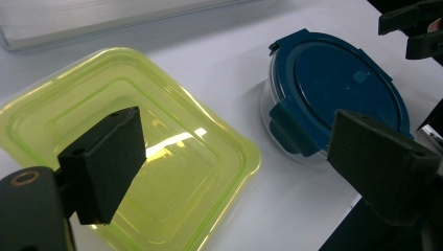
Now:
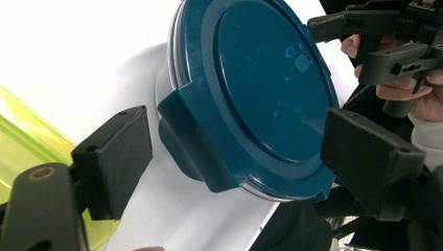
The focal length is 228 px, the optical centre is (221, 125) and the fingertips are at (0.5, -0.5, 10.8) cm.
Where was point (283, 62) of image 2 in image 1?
[343, 78]
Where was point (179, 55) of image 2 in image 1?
[276, 85]
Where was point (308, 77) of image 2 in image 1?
[367, 85]
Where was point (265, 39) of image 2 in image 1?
[329, 67]
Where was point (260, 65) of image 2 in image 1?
[326, 83]
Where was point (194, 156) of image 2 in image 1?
[293, 137]
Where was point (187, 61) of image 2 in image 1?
[281, 87]
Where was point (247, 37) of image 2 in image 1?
[315, 68]
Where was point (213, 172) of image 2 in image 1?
[305, 145]
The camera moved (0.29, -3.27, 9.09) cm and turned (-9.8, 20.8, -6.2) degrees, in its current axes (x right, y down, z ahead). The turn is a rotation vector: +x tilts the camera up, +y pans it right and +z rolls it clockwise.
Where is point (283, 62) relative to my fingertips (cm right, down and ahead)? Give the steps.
In image 1: (343, 78)
Lens distortion: small, but there's too little parallax to triangulate reliably
Estimated depth: about 15.0 cm
Right of the camera = (x - centre x) * depth / focal length = (283 - 221) * 15.0 / 228 = 4.1 cm
Down from the camera = (y - centre y) * depth / focal length = (62 - 125) * 15.0 / 228 = -4.1 cm
Offset = (right, down, depth) - fingertips = (4.1, -4.1, 15.0) - (0.5, -0.5, 10.8) = (3.6, -3.6, 4.2) cm
Would closing now pinch that exact spot? no
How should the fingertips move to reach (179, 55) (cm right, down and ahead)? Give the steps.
In image 1: (276, 85)
Lens distortion: small, but there's too little parallax to triangulate reliably
Estimated depth: about 10.4 cm
Right of the camera = (x - centre x) * depth / focal length = (179 - 221) * 10.4 / 228 = -1.9 cm
Down from the camera = (y - centre y) * depth / focal length = (55 - 125) * 10.4 / 228 = -3.2 cm
Offset = (right, down, depth) - fingertips = (-1.9, -3.2, 10.4) - (0.5, -0.5, 10.8) = (-2.4, -2.7, -0.4) cm
Would closing now pinch that exact spot? no
